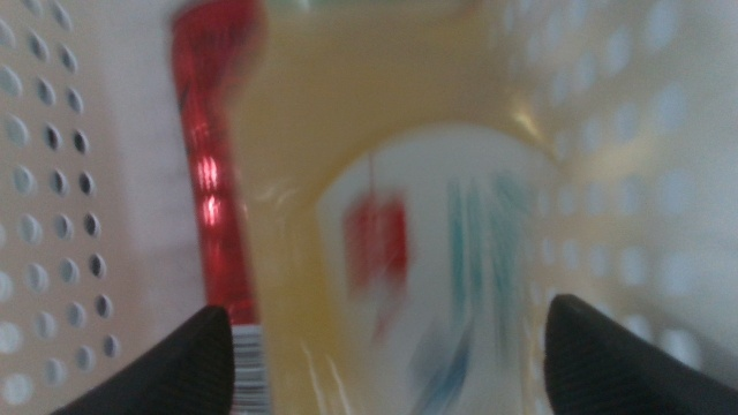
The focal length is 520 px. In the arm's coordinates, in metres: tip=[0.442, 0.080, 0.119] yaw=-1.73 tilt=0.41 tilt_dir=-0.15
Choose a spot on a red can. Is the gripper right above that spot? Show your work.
Red can: at (213, 173)
Where the gripper would land: (385, 282)
Offset right in the picture ≈ -0.069 m
Offset up in the picture ≈ 0.050 m
Picture right, in the arm's axes = (cos(yaw), sin(yaw)) = (cos(-1.73), sin(-1.73)) = (-0.159, -0.987)
Picture up, in the arm's axes = (-sin(yaw), cos(yaw)) = (0.987, -0.159)
Move = offset right * picture right + offset up * picture up = -0.069 * (-0.159, -0.987) + 0.050 * (0.987, -0.159) = (0.060, 0.060) m
New position = tip + move = (0.442, 0.080) + (0.060, 0.060) = (0.502, 0.140) m
Distance to move = sqrt(0.060^2 + 0.060^2) = 0.085 m
Lined up (within 0.02 m)? 0.085 >= 0.02, so no
